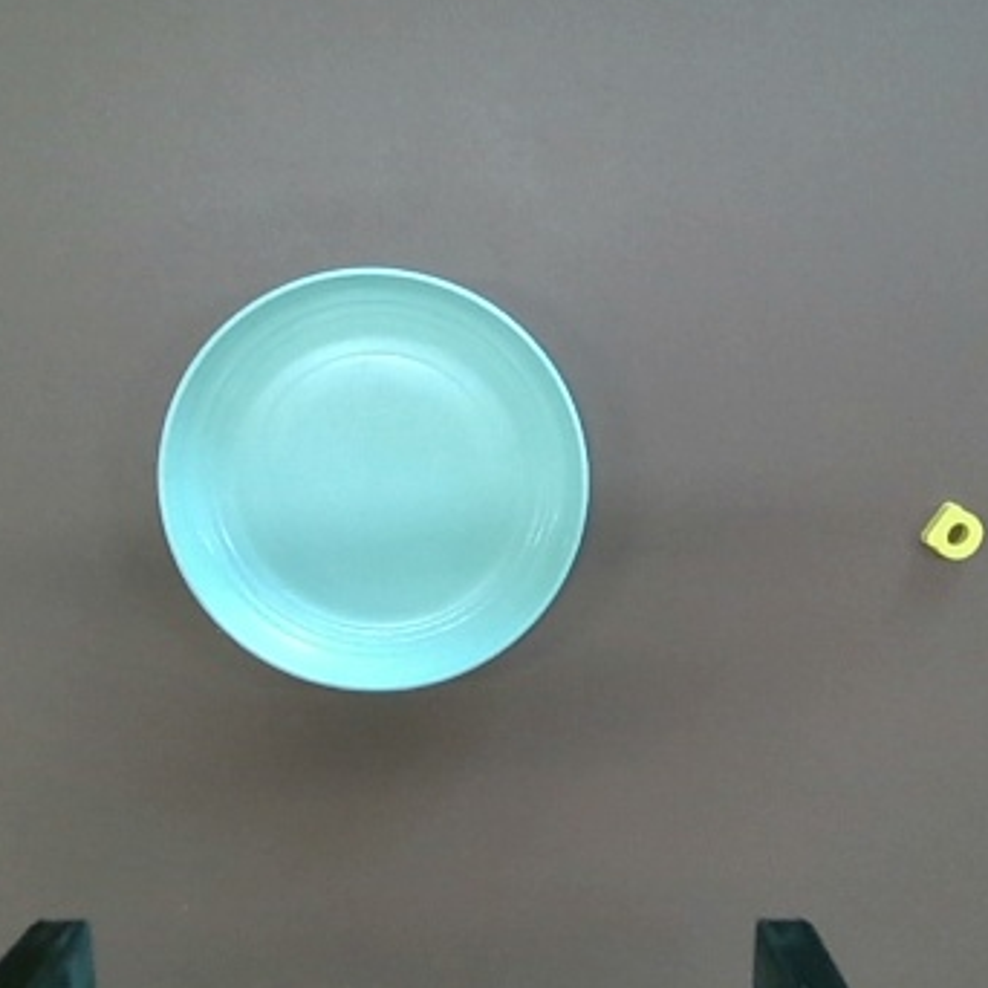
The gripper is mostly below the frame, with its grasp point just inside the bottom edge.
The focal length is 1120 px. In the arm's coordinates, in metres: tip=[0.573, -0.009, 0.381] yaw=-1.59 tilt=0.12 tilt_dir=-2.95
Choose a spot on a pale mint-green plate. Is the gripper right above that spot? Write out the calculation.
Pale mint-green plate: at (377, 472)
Where the gripper would land: (454, 487)
Error right in the image ≈ -0.036 m
Error up in the image ≈ 0.008 m
Image right, in the arm's axes = (cos(yaw), sin(yaw)) = (cos(-1.59), sin(-1.59)) = (-0.019, -1.000)
Image up, in the arm's axes = (-sin(yaw), cos(yaw)) = (1.000, -0.019)
Move = error right × image right + error up × image up = -0.036 × (-0.019, -1.000) + 0.008 × (1.000, -0.019) = (0.009, 0.036) m
Target = tip + move = (0.573, -0.009) + (0.009, 0.036) = (0.582, 0.027) m
Distance to move = √(0.009² + 0.036²) = 0.037 m
Lined up (within 0.02 m)? 0.037 ≥ 0.02, so no
